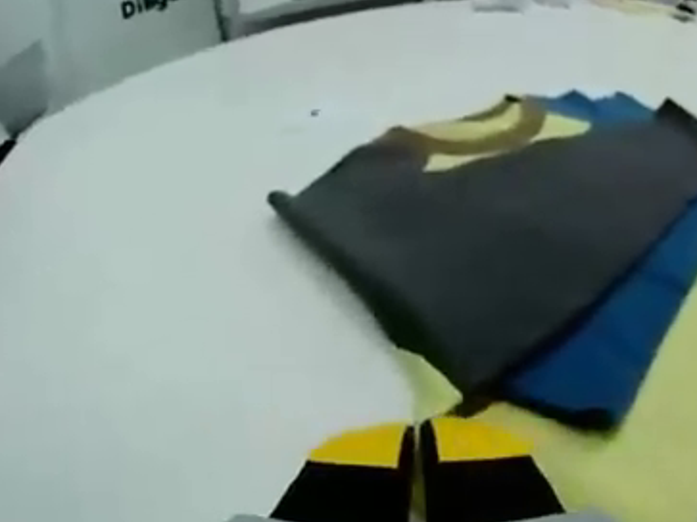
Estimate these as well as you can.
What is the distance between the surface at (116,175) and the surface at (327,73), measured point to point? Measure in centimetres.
26.6
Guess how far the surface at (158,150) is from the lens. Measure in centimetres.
35.4
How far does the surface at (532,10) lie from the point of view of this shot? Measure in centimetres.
74.4
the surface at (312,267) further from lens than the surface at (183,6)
No
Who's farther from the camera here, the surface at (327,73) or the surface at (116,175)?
surface at (327,73)
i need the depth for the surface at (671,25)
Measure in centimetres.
69.6
